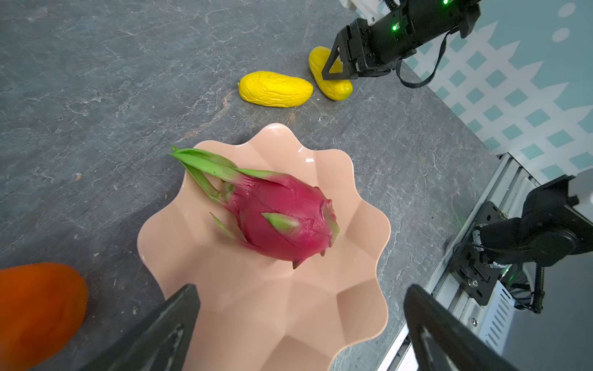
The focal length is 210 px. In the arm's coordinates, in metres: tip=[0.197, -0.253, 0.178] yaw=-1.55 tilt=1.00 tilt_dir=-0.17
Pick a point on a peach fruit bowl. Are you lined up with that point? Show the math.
Peach fruit bowl: at (289, 314)
Spot straight below the gripper: (256, 301)
Offset right in the picture ~ 0.035 m
Offset up in the picture ~ -0.013 m
Picture right, in the arm's axes = (cos(yaw), sin(yaw)) = (cos(-1.55), sin(-1.55)) = (0.021, -1.000)
Picture up, in the arm's axes = (-sin(yaw), cos(yaw)) = (1.000, 0.021)
Move = offset right * picture right + offset up * picture up = 0.035 * (0.021, -1.000) + (-0.013) * (1.000, 0.021) = (-0.012, -0.035) m
New position = tip + move = (0.197, -0.253) + (-0.012, -0.035) = (0.185, -0.288) m
Length of the move = sqrt((-0.012)**2 + (-0.035)**2) = 0.037 m
Lined up (within 0.02 m)? 0.037 >= 0.02, so no
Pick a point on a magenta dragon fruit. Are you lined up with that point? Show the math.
Magenta dragon fruit: at (282, 218)
Spot straight below the gripper: (256, 301)
Offset right in the picture ~ 0.008 m
Offset up in the picture ~ 0.063 m
Picture right, in the arm's axes = (cos(yaw), sin(yaw)) = (cos(-1.55), sin(-1.55)) = (0.021, -1.000)
Picture up, in the arm's axes = (-sin(yaw), cos(yaw)) = (1.000, 0.021)
Move = offset right * picture right + offset up * picture up = 0.008 * (0.021, -1.000) + 0.063 * (1.000, 0.021) = (0.063, -0.007) m
New position = tip + move = (0.197, -0.253) + (0.063, -0.007) = (0.260, -0.260) m
Length of the move = sqrt(0.063**2 + (-0.007)**2) = 0.063 m
Lined up (within 0.02 m)? 0.063 >= 0.02, so no
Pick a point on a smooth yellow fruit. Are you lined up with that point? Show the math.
Smooth yellow fruit: at (334, 87)
Spot straight below the gripper: (256, 301)
Offset right in the picture ~ 0.110 m
Offset up in the picture ~ 0.328 m
Picture right, in the arm's axes = (cos(yaw), sin(yaw)) = (cos(-1.55), sin(-1.55)) = (0.021, -1.000)
Picture up, in the arm's axes = (-sin(yaw), cos(yaw)) = (1.000, 0.021)
Move = offset right * picture right + offset up * picture up = 0.110 * (0.021, -1.000) + 0.328 * (1.000, 0.021) = (0.330, -0.103) m
New position = tip + move = (0.197, -0.253) + (0.330, -0.103) = (0.527, -0.356) m
Length of the move = sqrt(0.330**2 + (-0.103)**2) = 0.346 m
Lined up (within 0.02 m)? 0.346 >= 0.02, so no
